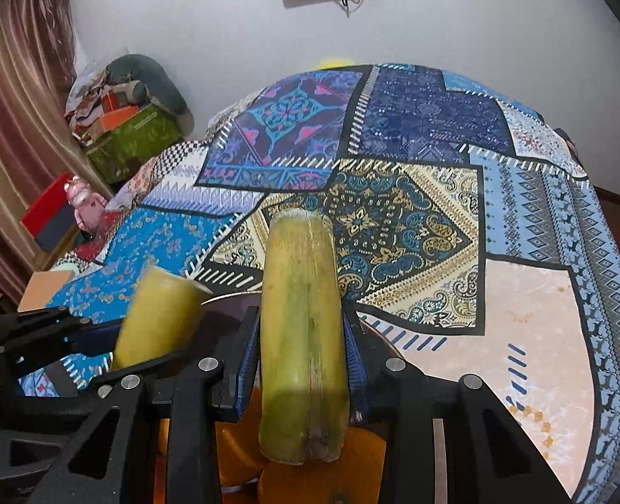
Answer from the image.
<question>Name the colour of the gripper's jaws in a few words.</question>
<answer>Black</answer>
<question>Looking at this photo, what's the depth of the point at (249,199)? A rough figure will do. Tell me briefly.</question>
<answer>30 cm from the camera.</answer>
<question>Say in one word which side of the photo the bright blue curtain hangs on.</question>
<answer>Left, but the curtain is brownish-pink, not bright blue.</answer>
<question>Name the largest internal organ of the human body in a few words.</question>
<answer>The liver</answer>
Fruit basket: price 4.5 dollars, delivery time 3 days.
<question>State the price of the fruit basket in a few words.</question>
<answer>4.5 dollars</answer>
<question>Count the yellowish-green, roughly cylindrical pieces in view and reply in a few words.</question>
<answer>Two pieces</answer>
